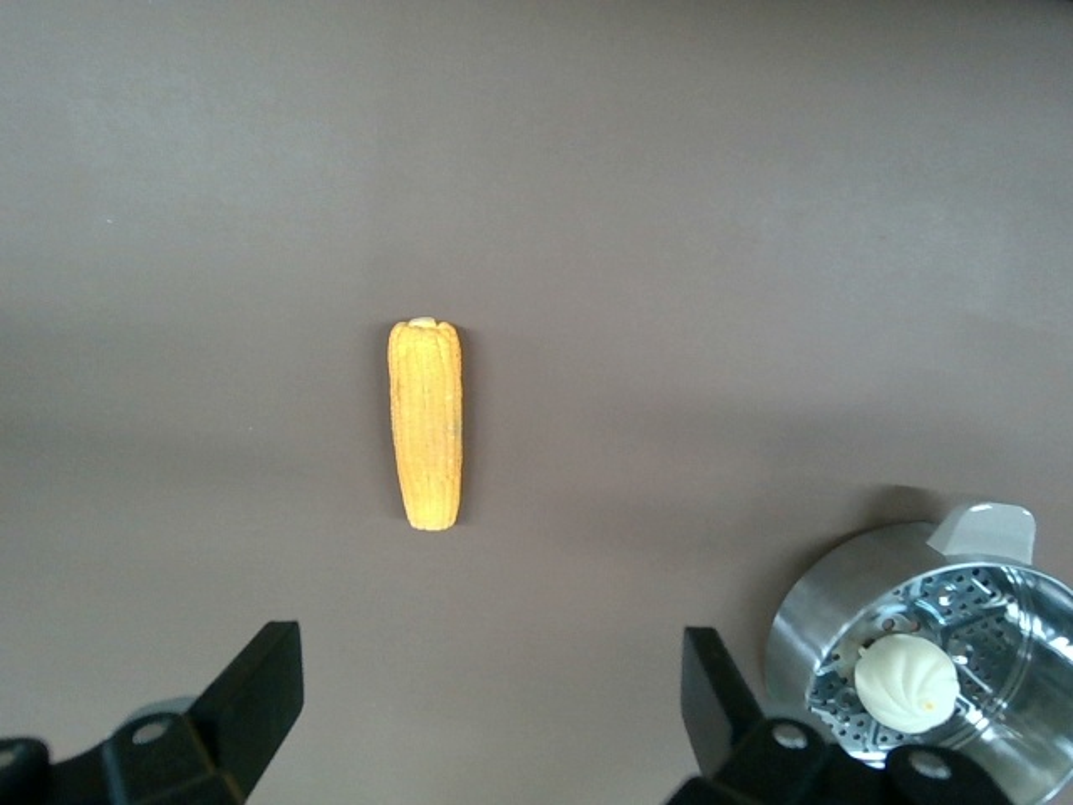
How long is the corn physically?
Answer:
around 15.6 cm
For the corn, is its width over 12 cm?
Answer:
No
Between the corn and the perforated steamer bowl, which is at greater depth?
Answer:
The perforated steamer bowl is further.
